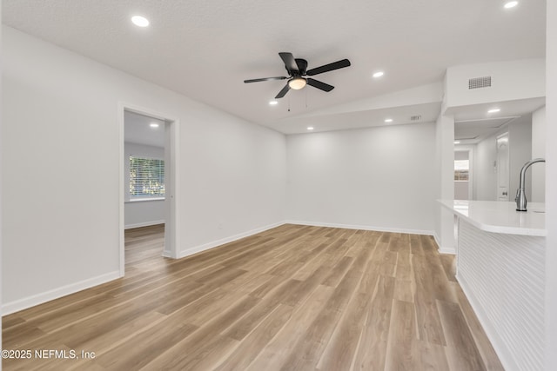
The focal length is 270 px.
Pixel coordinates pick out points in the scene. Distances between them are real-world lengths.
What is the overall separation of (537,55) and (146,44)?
4.71 meters

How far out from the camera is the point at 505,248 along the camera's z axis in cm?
191

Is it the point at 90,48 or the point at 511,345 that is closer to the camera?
the point at 511,345

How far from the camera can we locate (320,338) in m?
2.12

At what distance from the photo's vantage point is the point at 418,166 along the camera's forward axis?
589cm

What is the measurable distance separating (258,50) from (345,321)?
2933 millimetres

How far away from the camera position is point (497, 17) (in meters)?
2.61

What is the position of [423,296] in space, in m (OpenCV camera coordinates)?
(1.53, 1.18, 2.81)

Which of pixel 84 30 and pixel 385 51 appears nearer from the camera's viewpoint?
pixel 84 30

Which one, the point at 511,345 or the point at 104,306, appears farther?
the point at 104,306

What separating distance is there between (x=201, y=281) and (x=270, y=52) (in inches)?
111

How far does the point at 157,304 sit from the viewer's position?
2639 mm

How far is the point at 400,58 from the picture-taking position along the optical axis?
3.38m

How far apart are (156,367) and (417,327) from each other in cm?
206

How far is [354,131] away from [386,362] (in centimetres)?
544

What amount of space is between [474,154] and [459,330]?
7.52 meters

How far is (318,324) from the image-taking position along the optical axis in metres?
2.31

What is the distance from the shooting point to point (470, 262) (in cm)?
278

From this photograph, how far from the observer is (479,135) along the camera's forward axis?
21.9 ft

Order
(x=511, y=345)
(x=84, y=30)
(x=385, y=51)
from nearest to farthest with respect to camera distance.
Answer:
1. (x=511, y=345)
2. (x=84, y=30)
3. (x=385, y=51)

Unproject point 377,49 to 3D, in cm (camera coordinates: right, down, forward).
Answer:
(116, -160, 312)

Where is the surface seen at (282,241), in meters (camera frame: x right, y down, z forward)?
(0.08, 1.10, 5.16)

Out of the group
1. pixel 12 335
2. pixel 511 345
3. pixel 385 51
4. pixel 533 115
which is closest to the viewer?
pixel 511 345
